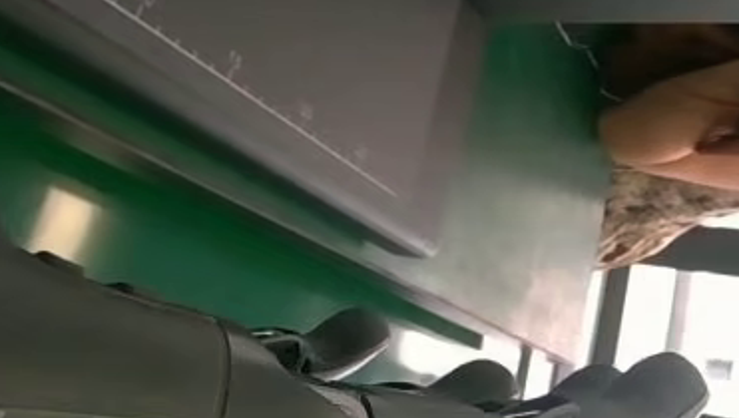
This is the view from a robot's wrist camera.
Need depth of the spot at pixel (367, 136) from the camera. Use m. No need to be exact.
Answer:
The spot at pixel (367, 136) sits about 0.36m away.
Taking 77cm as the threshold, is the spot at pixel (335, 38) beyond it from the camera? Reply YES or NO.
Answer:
NO.
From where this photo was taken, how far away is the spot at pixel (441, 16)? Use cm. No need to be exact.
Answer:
The camera is 40cm from the spot at pixel (441, 16).
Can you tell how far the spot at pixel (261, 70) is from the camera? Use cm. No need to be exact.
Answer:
The camera is 31cm from the spot at pixel (261, 70).
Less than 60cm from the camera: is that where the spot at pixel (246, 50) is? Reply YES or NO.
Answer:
YES.
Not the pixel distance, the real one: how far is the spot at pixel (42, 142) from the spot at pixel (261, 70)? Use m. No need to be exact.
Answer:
approx 0.07m
